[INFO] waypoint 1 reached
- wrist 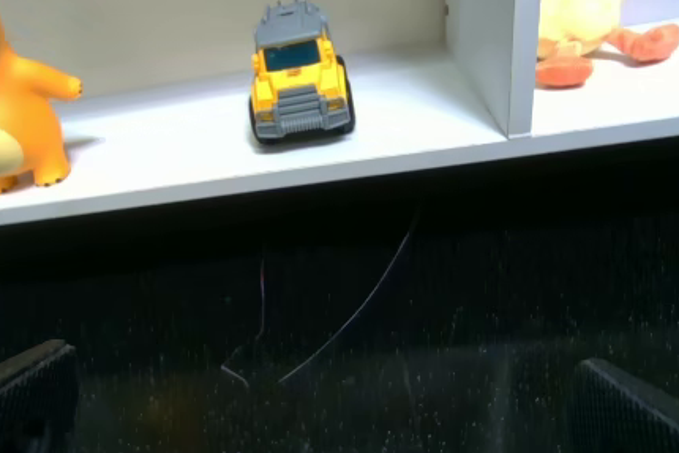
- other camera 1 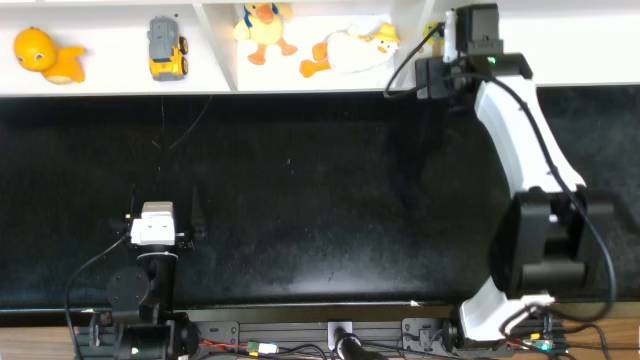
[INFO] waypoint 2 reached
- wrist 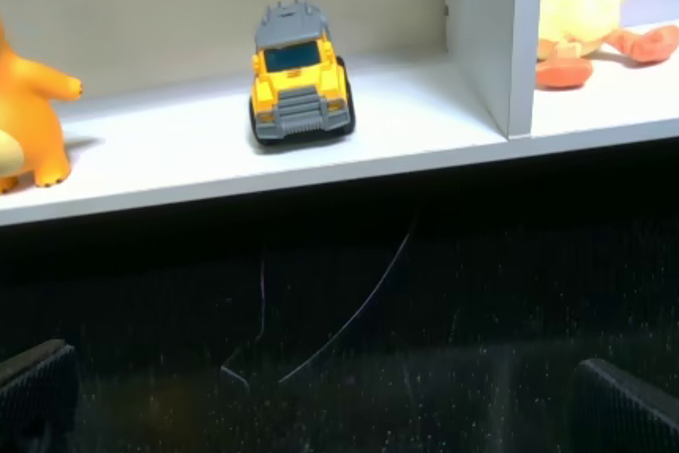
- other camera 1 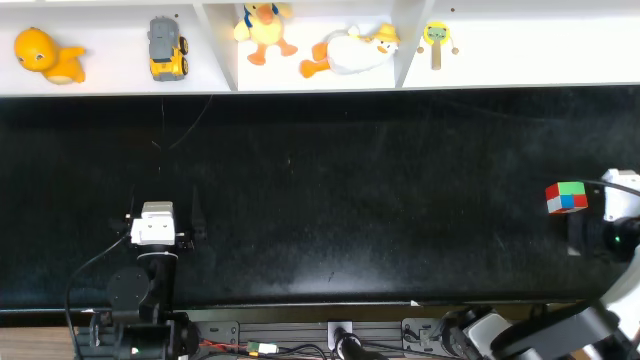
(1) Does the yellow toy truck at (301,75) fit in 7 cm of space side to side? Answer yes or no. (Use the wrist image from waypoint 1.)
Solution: Yes.
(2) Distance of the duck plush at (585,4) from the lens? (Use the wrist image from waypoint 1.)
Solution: Approx. 32 cm.
